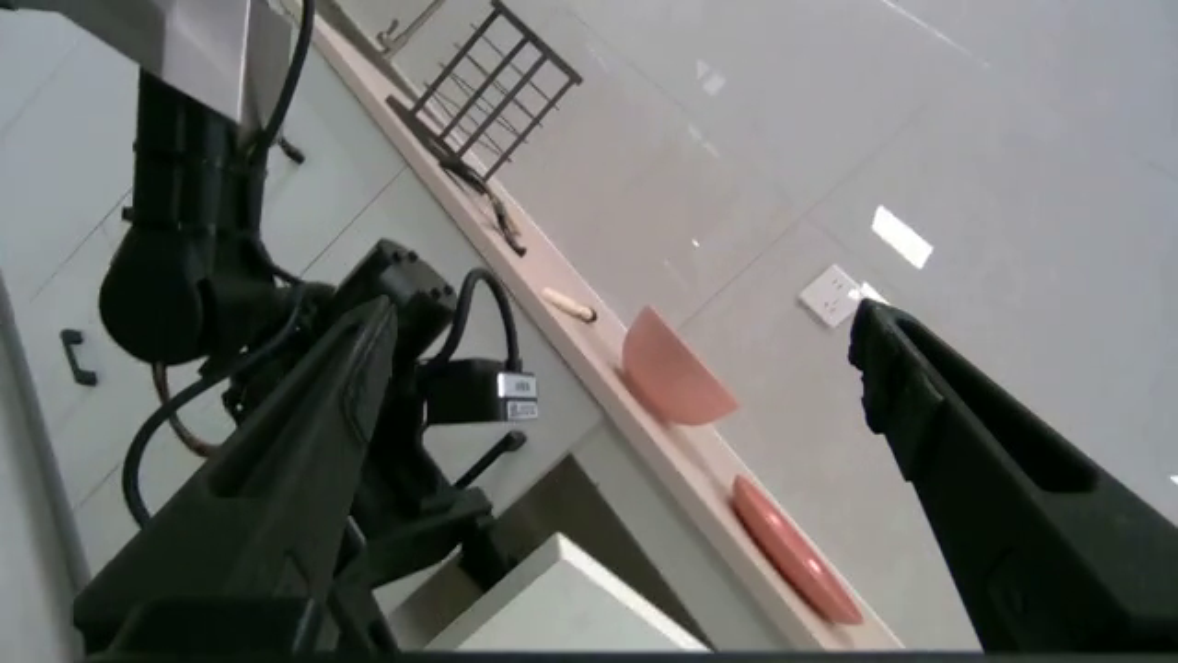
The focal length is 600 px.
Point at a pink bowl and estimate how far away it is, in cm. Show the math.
Position in the image: (672, 383)
Endpoints: (626, 333), (708, 422)
Size in the image = √((708 - 626)² + (422 - 333)²) = 121 px
Actual size ≈ 12.2 cm
Depth = focal length × actual size / size in the image = 600 × 12.2 / 121 = 60.5 cm
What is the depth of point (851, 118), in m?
1.12
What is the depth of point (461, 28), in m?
1.45
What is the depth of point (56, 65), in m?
1.11
